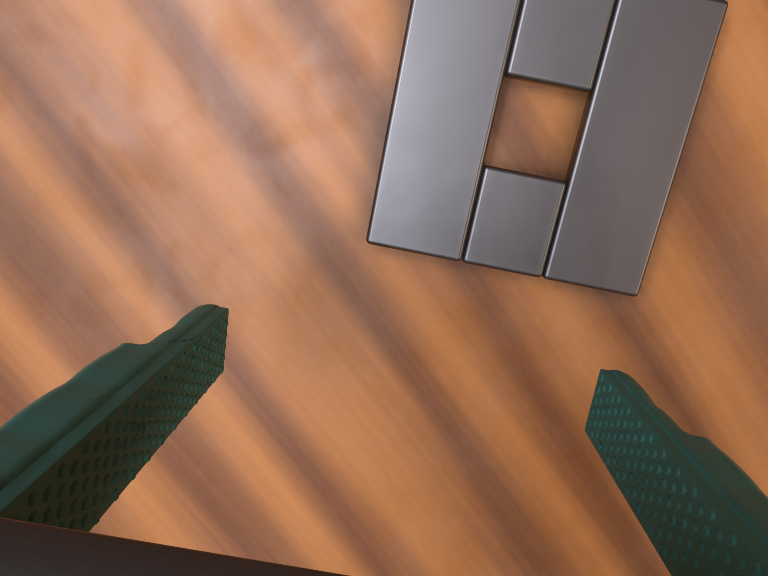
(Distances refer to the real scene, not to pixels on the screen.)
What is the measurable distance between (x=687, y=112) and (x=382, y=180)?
119mm

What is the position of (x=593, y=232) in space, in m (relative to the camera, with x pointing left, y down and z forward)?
(-0.084, -0.022, 0.237)

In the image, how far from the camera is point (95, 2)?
0.23 meters

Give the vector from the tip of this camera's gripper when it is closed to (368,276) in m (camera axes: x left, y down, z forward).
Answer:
(0.015, -0.033, 0.048)

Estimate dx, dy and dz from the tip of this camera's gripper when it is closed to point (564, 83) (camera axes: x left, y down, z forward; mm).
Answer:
(-60, -106, 18)

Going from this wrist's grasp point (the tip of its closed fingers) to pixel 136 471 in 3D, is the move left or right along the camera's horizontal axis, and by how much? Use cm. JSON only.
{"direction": "left", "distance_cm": 6.8}

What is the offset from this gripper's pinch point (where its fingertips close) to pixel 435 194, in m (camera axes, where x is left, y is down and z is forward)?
(-0.012, -0.066, 0.030)

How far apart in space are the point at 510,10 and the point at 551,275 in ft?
0.34

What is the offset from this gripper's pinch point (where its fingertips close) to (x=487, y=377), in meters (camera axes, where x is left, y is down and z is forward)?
(-0.037, 0.011, 0.056)

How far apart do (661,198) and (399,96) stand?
11.1cm

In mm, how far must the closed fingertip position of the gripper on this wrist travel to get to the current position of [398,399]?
65

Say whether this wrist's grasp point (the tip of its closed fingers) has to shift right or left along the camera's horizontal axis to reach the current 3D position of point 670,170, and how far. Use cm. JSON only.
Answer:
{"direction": "right", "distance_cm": 10.3}

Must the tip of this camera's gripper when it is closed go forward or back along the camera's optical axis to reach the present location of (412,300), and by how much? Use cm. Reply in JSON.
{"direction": "forward", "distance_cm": 5.0}

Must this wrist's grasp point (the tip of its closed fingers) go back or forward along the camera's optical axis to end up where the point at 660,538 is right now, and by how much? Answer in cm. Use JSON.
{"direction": "back", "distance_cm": 6.1}

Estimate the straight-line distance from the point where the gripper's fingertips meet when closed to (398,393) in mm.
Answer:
63

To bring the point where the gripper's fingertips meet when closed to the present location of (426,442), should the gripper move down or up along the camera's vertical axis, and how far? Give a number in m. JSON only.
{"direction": "down", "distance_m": 0.043}

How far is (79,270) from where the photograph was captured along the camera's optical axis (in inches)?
10.20

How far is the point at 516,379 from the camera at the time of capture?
262 mm

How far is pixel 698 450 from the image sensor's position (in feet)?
0.49

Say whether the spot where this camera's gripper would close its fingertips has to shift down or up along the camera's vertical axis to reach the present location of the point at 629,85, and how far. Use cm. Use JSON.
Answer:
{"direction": "up", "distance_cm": 10.5}
